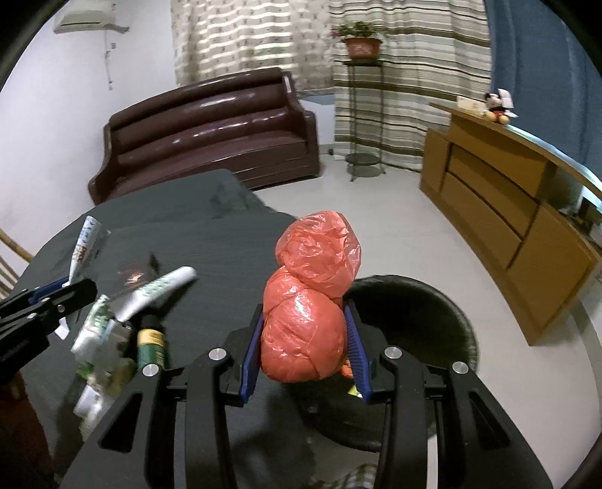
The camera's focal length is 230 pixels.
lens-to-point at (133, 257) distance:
25.0cm
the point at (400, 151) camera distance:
170.9cm
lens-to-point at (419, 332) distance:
30.8cm
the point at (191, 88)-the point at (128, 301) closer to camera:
The point at (128, 301)
